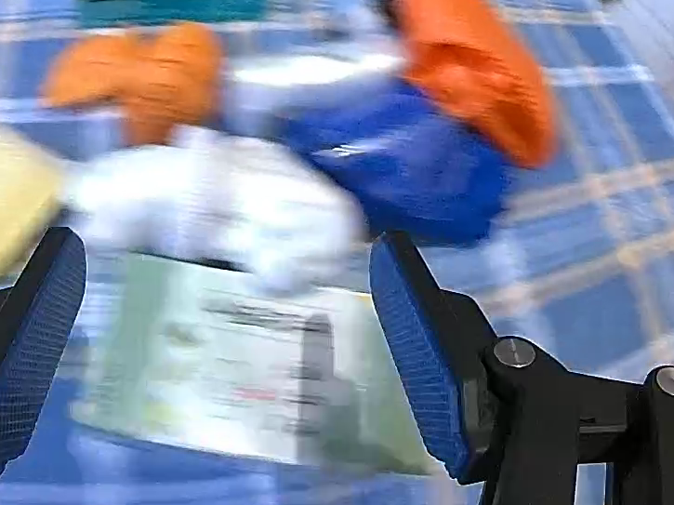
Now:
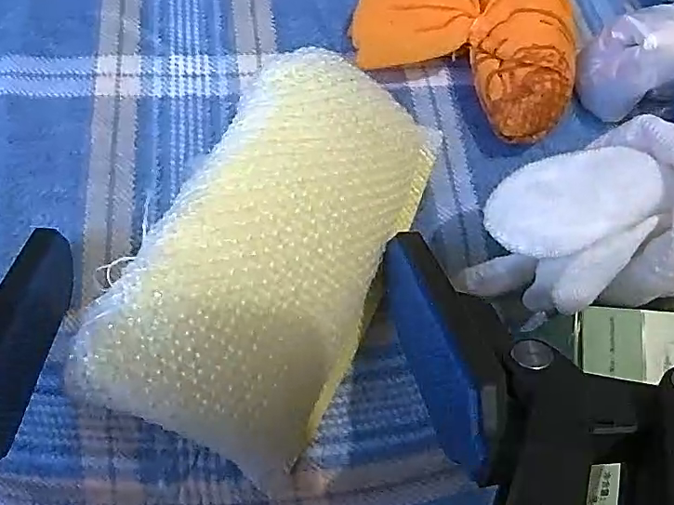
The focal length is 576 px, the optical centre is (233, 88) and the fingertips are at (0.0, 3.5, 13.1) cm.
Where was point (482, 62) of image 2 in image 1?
[128, 100]
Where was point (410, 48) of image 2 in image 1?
[83, 93]
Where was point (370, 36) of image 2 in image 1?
[58, 87]
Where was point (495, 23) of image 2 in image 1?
[137, 71]
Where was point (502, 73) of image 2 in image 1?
[134, 105]
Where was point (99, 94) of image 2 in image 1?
out of view
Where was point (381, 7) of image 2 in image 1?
[70, 66]
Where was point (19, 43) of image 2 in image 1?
out of view
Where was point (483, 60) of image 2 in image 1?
[129, 98]
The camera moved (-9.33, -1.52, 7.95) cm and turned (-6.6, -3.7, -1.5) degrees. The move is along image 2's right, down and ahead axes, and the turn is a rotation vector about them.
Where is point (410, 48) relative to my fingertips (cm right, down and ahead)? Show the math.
In image 1: (83, 93)
Lens distortion: small
Corrected for the turn = (83, 93) rotated by (6.6, 3.7, 1.5) degrees = (122, 23)
Shift in x = 122 − 410 = -288 px
Pixels from centre = 122 − 233 = -111 px
Depth = (focal length × move right − pixels from centre × move ahead) ÷ shift = (576 × (-9.33) − (-111) × 7.95) ÷ (-288) = (-5374.08 − (-882.45)) ÷ (-288) = -4491.63 ÷ (-288) = 15.6 cm
Right of the camera ≈ 5.0 cm
Down from the camera ≈ -1.1 cm
From the fingertips = (right, down, depth) − fingertips = (5.0, -1.1, 15.6) − (0.0, 3.5, 13.1) = (5.0, -4.6, 2.5) cm
Would the fingertips close on that exact spot? no
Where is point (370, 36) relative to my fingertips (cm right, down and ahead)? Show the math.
In image 1: (58, 87)
Lens distortion: small
Corrected for the turn = (58, 87) rotated by (6.6, 3.7, 1.5) degrees = (98, 17)
Shift in x = 98 − 370 = -272 px
Pixels from centre = 98 − 233 = -135 px
Depth = (focal length × move right − pixels from centre × move ahead) ÷ shift = (576 × (-9.33) − (-135) × 7.95) ÷ (-272) = (-5374.08 − (-1073.25)) ÷ (-272) = -4300.83 ÷ (-272) = 15.8 cm
Right of the camera = (x − centre x) × depth ÷ focal length = (370 − 233) × 15.8 ÷ 576 = 3.8 cm
Down from the camera = (y − centre y) × depth ÷ focal length = (36 − 88) × 15.8 ÷ 576 = -1.4 cm
From the fingertips = (right, down, depth) − fingertips = (3.8, -1.4, 15.8) − (0.0, 3.5, 13.1) = (3.8, -4.9, 2.7) cm
Would the fingertips close on that exact spot? no
